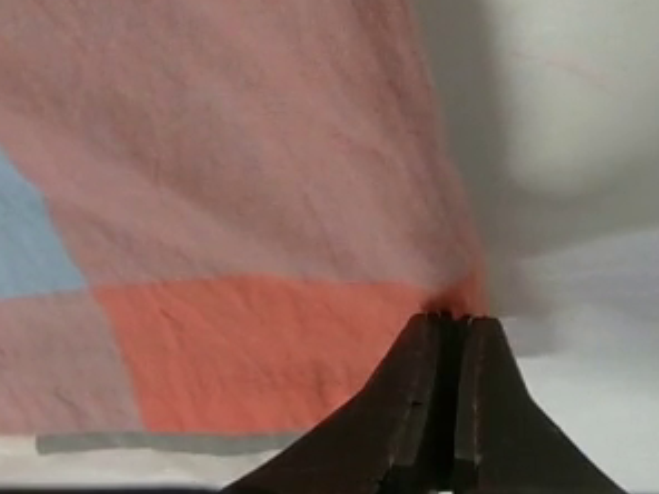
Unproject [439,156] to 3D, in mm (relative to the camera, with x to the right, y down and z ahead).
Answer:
(18, -15, 145)

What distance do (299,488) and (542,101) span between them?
0.266 ft

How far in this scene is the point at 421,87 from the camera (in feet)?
0.452

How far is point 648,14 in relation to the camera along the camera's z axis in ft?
0.401

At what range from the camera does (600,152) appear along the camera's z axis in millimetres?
138

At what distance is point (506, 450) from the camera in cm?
8.7

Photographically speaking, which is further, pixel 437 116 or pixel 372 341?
pixel 372 341

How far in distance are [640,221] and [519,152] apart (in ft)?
0.079

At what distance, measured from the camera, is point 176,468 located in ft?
0.712

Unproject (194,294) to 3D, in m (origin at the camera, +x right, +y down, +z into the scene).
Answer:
(-0.025, 0.009, 0.178)

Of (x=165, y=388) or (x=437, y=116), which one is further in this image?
(x=165, y=388)

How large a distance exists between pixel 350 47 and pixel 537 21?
29 millimetres

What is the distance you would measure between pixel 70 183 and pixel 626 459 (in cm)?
12.2

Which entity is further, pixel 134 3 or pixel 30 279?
pixel 30 279

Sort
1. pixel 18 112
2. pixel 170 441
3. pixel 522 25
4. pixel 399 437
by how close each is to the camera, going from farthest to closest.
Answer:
1. pixel 170 441
2. pixel 18 112
3. pixel 522 25
4. pixel 399 437

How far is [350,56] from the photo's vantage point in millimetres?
136

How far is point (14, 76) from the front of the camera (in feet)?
0.509

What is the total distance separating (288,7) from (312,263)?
4.8cm

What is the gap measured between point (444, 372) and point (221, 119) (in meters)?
0.059

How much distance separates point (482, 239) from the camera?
0.515 feet

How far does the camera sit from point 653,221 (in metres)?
0.142

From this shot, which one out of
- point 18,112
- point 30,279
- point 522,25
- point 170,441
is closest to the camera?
point 522,25

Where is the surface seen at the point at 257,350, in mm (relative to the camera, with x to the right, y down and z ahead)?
(-14, 21, 182)
